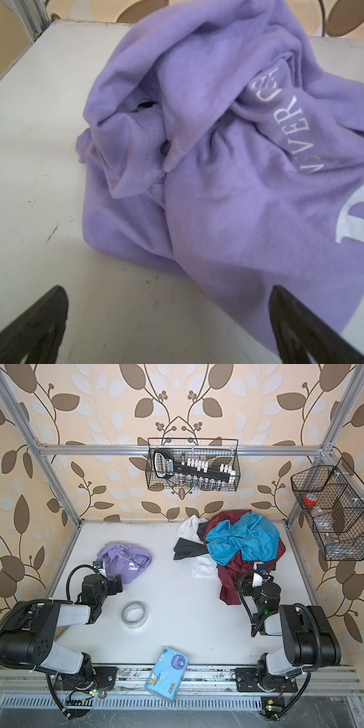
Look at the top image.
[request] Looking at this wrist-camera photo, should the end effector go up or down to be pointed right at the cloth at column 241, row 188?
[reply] up
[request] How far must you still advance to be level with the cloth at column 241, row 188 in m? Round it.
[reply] approximately 0.04 m
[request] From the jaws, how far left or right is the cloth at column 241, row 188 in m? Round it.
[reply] 0.04 m right
